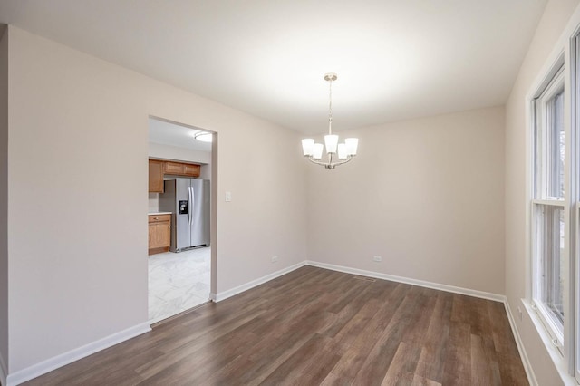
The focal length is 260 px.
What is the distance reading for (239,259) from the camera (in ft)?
12.0

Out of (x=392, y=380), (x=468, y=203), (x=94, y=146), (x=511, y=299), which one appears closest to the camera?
(x=392, y=380)

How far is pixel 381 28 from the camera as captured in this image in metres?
1.85

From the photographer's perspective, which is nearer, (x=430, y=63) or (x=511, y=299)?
(x=430, y=63)

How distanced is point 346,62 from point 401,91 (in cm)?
98

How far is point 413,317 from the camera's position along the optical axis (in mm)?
2867

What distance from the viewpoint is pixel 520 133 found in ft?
7.68

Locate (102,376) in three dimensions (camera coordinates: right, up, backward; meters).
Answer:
(-1.41, -1.38, -1.93)

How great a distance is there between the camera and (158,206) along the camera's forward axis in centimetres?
675

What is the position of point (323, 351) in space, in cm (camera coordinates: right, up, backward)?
(30, -139, -225)

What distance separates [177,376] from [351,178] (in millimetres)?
3632

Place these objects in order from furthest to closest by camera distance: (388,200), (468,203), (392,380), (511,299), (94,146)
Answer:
(388,200) > (468,203) > (511,299) > (94,146) > (392,380)

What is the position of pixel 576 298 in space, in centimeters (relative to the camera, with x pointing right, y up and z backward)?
(135, -50, -121)

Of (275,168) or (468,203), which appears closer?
(468,203)

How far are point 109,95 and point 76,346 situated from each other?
7.17 feet

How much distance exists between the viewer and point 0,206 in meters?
1.96

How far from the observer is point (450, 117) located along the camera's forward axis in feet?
12.0

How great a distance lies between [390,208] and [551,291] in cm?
240

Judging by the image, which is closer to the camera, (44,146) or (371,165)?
(44,146)

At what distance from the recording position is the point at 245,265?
3736 millimetres

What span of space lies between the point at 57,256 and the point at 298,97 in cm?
282

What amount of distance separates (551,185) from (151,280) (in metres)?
4.94

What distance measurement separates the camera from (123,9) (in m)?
1.68
